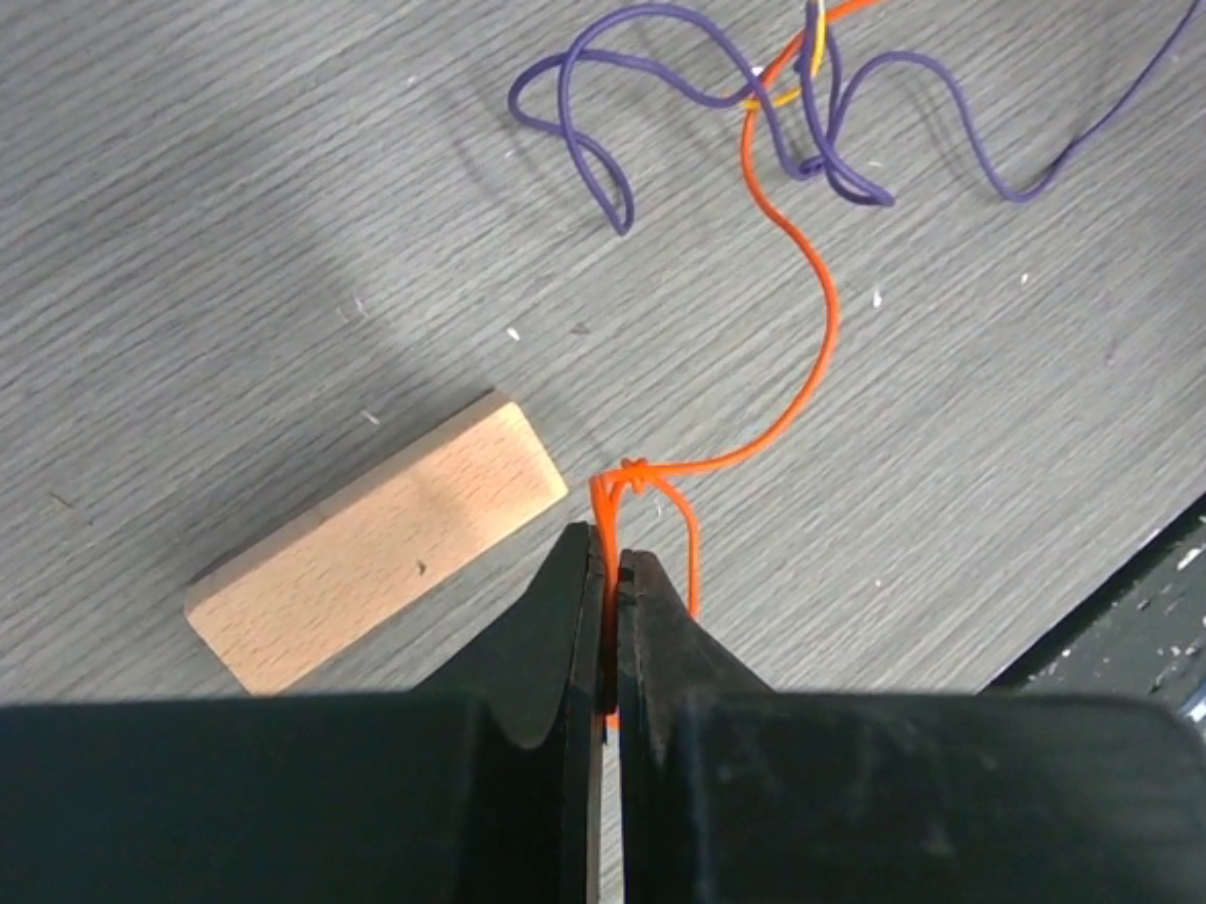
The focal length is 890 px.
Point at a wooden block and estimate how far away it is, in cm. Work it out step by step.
Location: (376, 544)
Edges: (213, 653), (540, 442)
Size in pixels = √((540 - 213)² + (653 - 442)²) = 389 px
Physical size ≈ 7.5 cm
Depth = focal length × physical size / size in pixels = 890 × 7.5 / 389 = 17.2 cm
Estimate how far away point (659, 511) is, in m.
0.214
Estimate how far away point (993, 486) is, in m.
0.254
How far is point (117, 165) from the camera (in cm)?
15.7
